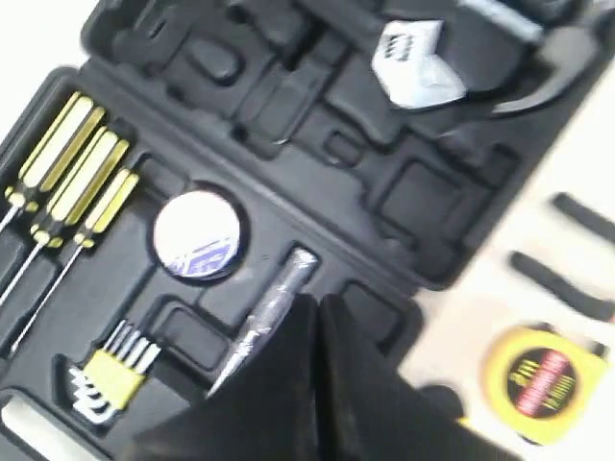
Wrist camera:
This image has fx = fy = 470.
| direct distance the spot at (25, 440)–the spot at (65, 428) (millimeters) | 49 |
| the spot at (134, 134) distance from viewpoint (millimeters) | 303 |
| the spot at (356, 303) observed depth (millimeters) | 281 |
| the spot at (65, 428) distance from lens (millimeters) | 281 |
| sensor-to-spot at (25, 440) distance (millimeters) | 305 |
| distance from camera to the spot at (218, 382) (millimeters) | 285 |
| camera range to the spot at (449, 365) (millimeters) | 288 |
